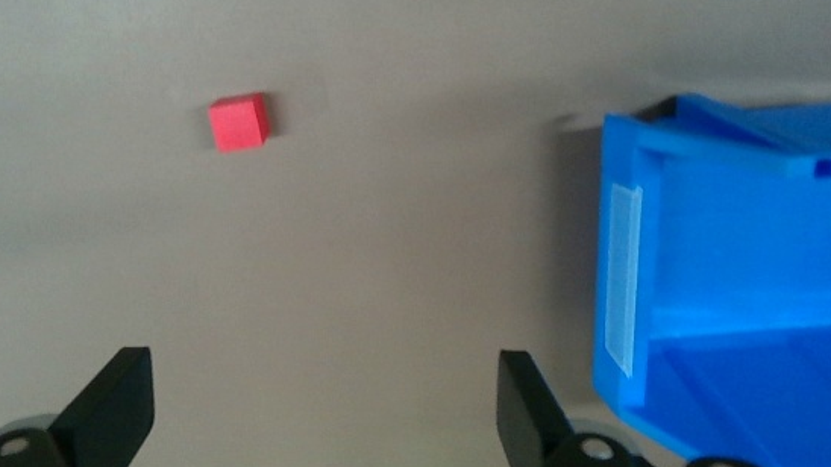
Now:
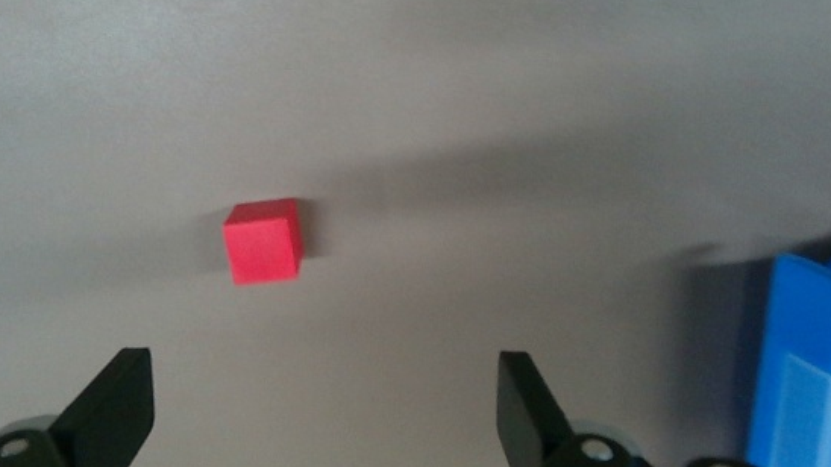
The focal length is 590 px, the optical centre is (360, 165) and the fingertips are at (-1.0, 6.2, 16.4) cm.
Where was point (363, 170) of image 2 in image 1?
[309, 68]
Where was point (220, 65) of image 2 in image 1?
out of view
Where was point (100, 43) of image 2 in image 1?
out of view
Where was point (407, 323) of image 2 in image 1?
[350, 181]
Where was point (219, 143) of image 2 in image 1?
[203, 53]
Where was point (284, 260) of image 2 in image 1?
[253, 131]
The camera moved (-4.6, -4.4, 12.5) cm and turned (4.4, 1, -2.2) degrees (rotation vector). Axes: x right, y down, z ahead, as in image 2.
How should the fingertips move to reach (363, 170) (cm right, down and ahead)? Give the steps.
Same point in image 1: (309, 68)
Lens distortion: small
Without the rotation = (309, 68) rotated by (-4.4, -1, 2.2) degrees = (302, 112)
Shift in x = 302 - 363 = -61 px
Pixels from centre = 302 - 360 = -58 px
Depth = (focal length * move right - pixels from centre * move ahead) / shift = (590 * (-4.6) - (-58) * 12.5) / (-61) = (-2714 - (-725)) / (-61) = -1989 / (-61) = 32.6 cm
Right of the camera = (x - centre x) * depth / focal length = (363 - 360) * 32.6 / 590 = 0.2 cm
Down from the camera = (y - centre y) * depth / focal length = (170 - 165) * 32.6 / 590 = 0.3 cm
Offset = (right, down, depth) - fingertips = (0.2, 0.3, 32.6) - (-1.0, 6.2, 16.4) = (1.2, -5.9, 16.2) cm
Is that point where the fingertips would close? no
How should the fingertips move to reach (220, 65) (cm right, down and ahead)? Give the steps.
Same point in image 1: out of view, so can't triangulate
Estimated depth: about 31.6 cm
Right of the camera = (x - centre x) * depth / focal length = (220 - 360) * 31.6 / 590 = -7.5 cm
Down from the camera = (y - centre y) * depth / focal length = (65 - 165) * 31.6 / 590 = -5.4 cm
Offset = (right, down, depth) - fingertips = (-7.5, -5.4, 31.6) - (-1.0, 6.2, 16.4) = (-6.5, -11.6, 15.2) cm
Is that point where the fingertips would close? no
